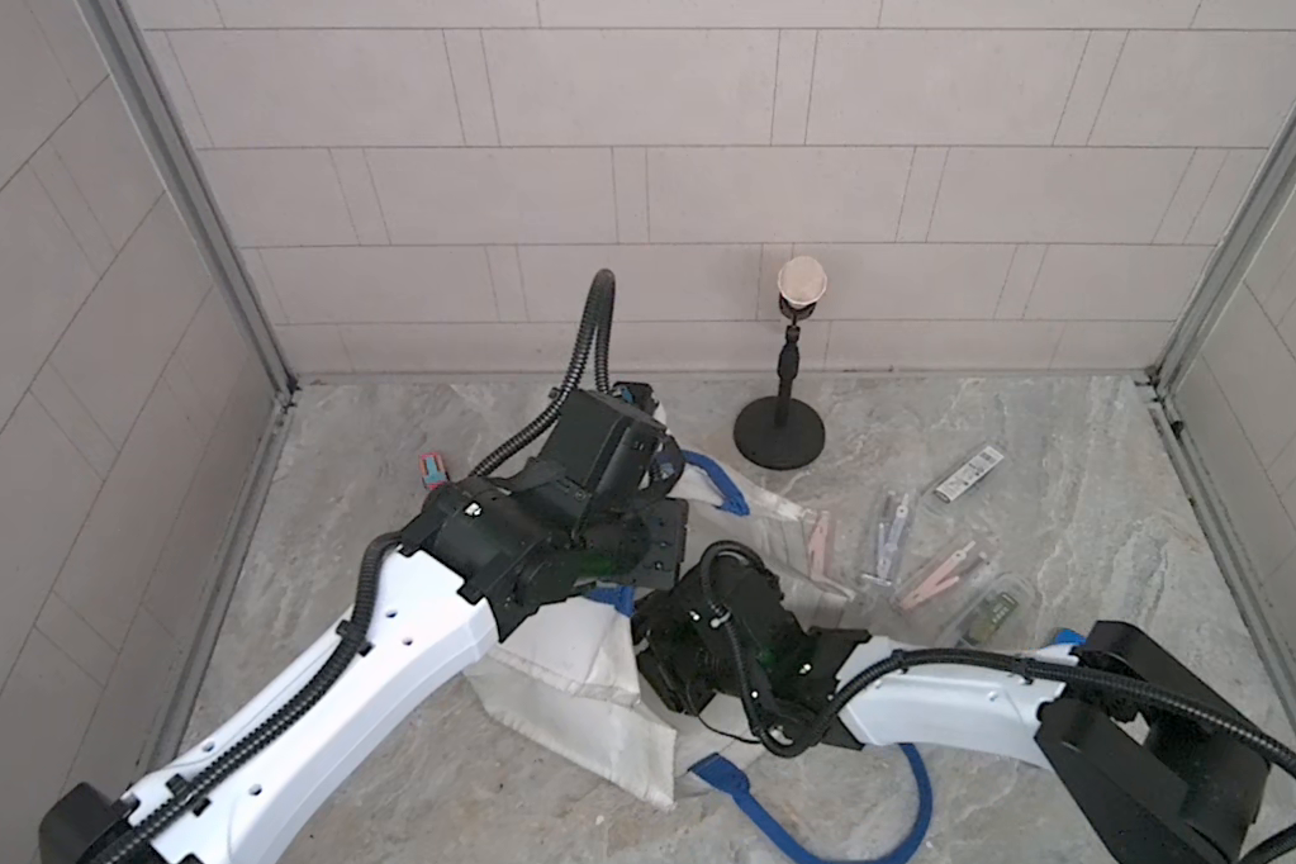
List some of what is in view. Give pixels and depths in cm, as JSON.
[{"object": "green compass in clear case", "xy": [992, 617], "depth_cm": 98.1}, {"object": "pink compass in clear case", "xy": [934, 583], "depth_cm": 101.6}, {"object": "black stand with pink ball", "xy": [783, 430], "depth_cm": 115.2}]
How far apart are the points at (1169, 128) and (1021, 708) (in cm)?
75.2
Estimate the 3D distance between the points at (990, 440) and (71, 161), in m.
1.018
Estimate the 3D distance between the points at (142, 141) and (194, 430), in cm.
31.4
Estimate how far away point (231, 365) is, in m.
1.147
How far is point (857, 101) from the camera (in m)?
0.975
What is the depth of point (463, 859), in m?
0.838
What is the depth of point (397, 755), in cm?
89.7
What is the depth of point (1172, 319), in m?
1.198
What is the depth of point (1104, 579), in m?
1.031
